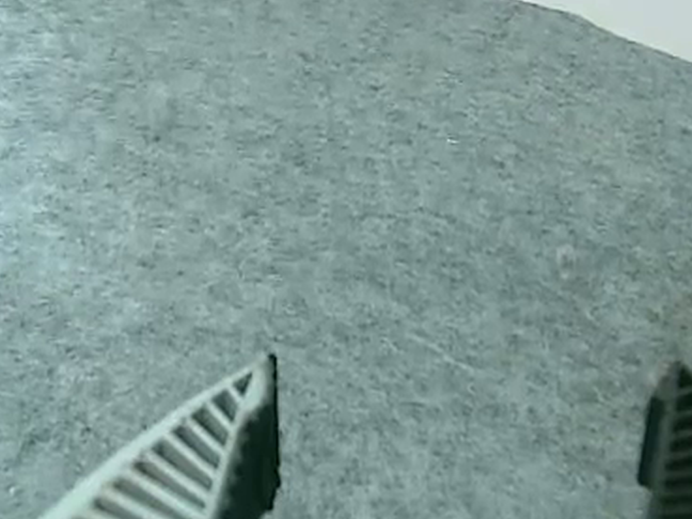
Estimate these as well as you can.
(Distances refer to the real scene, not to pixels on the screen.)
How much distance lies between point <140, 23> and point <689, 247>, point to point? No need to be exact. -> about 29 cm
How far is point <59, 474> from where the picture was taken? No need to be exact. -> about 27 cm
If I drew a straight line from point <59, 474> to point <621, 190>, how long would it be? No need to be exact. -> about 28 cm
Tell me the distance between the camera and point <689, 247>. No need to be exact. -> about 38 cm
Find which of point <12, 192> and point <140, 23> lies farther from the camera. -> point <140, 23>
